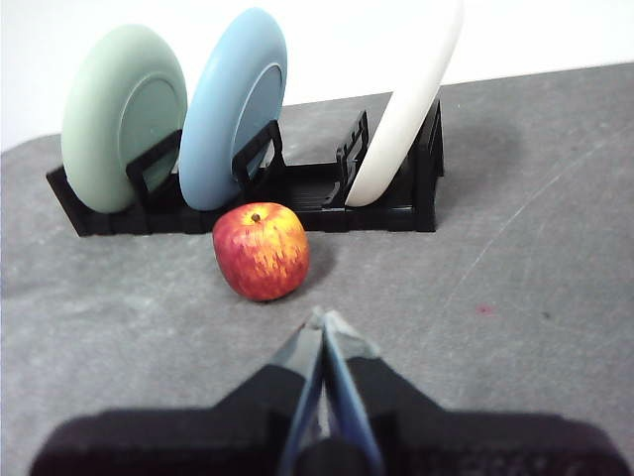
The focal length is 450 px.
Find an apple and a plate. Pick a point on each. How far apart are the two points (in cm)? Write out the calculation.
Apple: pixel (261, 243), depth: about 31.4 cm
Plate: pixel (126, 103), depth: about 41.1 cm
Difference in the image plane: about 18.6 cm
Depth difference = 41.1 - 31.4 = 9.7 cm
Total distance = sqrt(difference in the image plane^2 + depth difference^2) = sqrt(18.6^2 + 9.7^2) = 21.0 cm
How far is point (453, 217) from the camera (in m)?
0.398
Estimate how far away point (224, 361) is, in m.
0.305
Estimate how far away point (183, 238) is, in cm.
46.3
